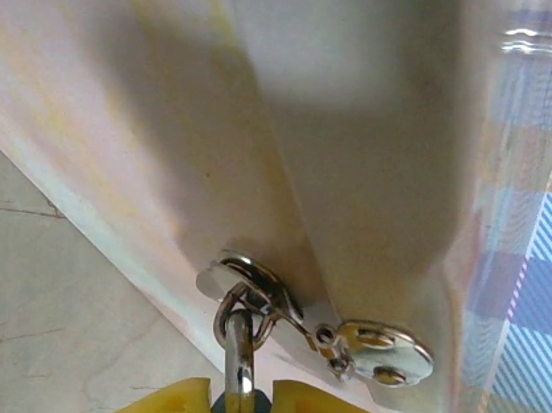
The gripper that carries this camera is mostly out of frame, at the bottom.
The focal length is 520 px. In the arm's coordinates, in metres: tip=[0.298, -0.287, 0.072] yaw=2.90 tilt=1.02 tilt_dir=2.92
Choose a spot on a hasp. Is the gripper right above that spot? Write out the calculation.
Hasp: at (350, 346)
Where the gripper would land: (44, 320)
Offset right in the picture ≈ 0.004 m
Offset up in the picture ≈ 0.018 m (as if seen from straight overhead; perspective puts the point's pixel below the landing spot)
Picture right, in the arm's axes = (cos(yaw), sin(yaw)) = (cos(2.90), sin(2.90)) = (-0.971, 0.239)
Picture up, in the arm's axes = (-sin(yaw), cos(yaw)) = (-0.239, -0.971)
Move = offset right · picture right + offset up · picture up = 0.004 · (-0.971, 0.239) + 0.018 · (-0.239, -0.971) = (-0.008, -0.017) m
Goal = tip + move = (0.298, -0.287) + (-0.008, -0.017) = (0.290, -0.304) m
Distance to move = √((-0.008)² + (-0.017)²) = 0.019 m
Lined up (within 0.02 m)? 0.019 < 0.02, so yes
